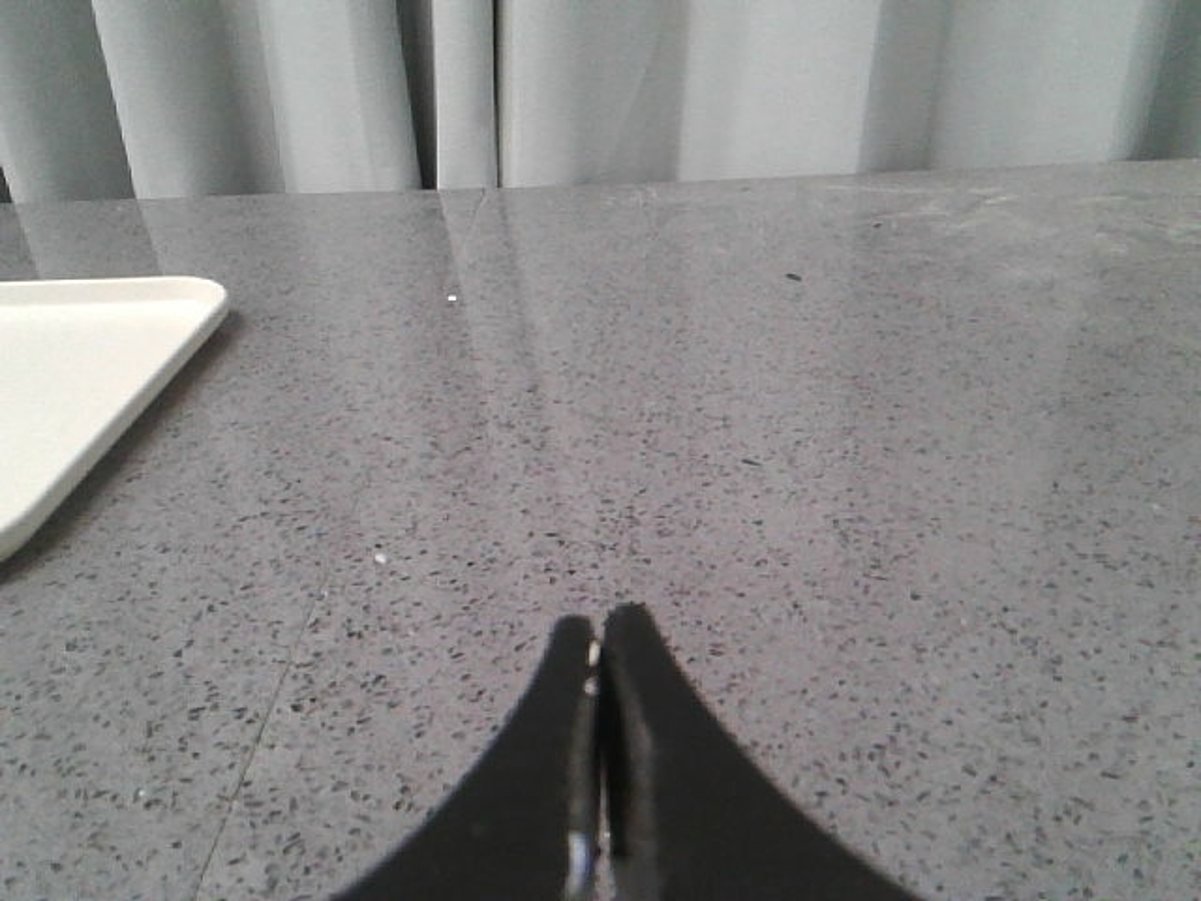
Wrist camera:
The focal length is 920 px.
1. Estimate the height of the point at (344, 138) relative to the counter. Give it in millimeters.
33 millimetres.
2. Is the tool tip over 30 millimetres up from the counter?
Yes.
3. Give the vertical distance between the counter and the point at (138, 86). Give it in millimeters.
69 millimetres.
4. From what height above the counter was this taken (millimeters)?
155 millimetres.
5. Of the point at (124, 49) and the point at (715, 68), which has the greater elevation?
The point at (124, 49).
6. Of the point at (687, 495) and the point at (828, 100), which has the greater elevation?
The point at (828, 100).
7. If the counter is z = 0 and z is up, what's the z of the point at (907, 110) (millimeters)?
32 millimetres.
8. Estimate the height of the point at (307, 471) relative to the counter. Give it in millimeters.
0 millimetres.
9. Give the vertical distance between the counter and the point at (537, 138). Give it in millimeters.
29 millimetres.
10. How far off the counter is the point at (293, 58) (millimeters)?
80 millimetres.
